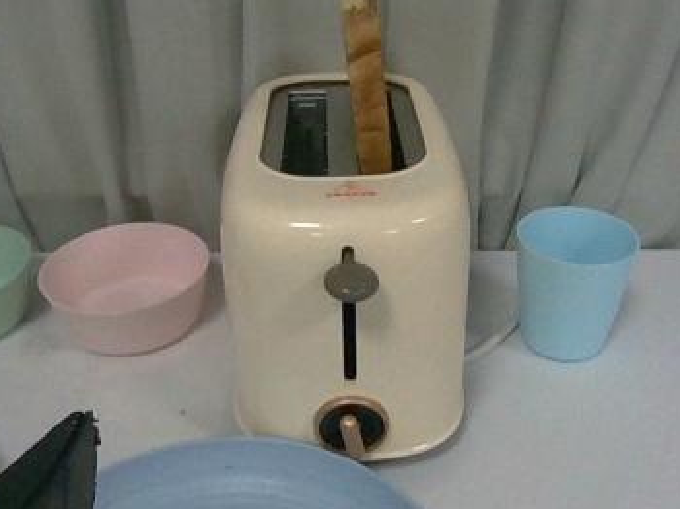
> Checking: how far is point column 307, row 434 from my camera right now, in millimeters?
about 414 mm
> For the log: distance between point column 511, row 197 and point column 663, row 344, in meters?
about 0.151 m
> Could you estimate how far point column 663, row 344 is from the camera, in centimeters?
about 53.2 cm
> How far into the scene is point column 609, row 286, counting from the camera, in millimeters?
about 477 mm
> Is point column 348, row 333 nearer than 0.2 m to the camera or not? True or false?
false
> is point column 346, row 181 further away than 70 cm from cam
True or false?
false
